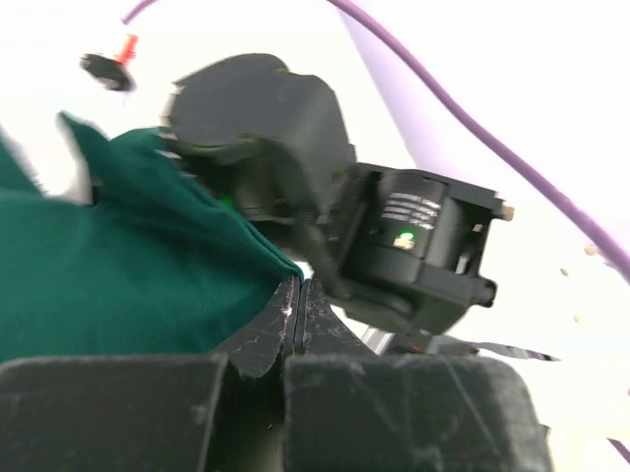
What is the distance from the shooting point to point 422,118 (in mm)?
576

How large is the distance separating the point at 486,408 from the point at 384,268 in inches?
5.82

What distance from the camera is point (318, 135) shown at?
15.0cm

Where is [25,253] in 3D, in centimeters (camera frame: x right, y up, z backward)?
(-15.3, -0.6, -19.9)

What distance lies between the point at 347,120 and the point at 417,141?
15.4 centimetres

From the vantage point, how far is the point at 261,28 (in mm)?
423

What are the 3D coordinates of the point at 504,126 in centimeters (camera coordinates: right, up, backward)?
(25.3, 15.6, -51.7)

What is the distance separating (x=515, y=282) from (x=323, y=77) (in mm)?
391

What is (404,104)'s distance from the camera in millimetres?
576

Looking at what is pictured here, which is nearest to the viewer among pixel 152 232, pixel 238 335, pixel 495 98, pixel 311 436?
pixel 311 436

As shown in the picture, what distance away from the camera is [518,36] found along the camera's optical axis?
1.443 feet

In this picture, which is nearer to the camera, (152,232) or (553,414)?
(152,232)

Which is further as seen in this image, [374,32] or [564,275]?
[374,32]

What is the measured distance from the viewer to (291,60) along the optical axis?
0.450 meters

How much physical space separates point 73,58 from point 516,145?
51.9cm

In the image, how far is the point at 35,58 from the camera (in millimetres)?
286

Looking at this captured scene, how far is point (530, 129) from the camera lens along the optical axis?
1.649 ft
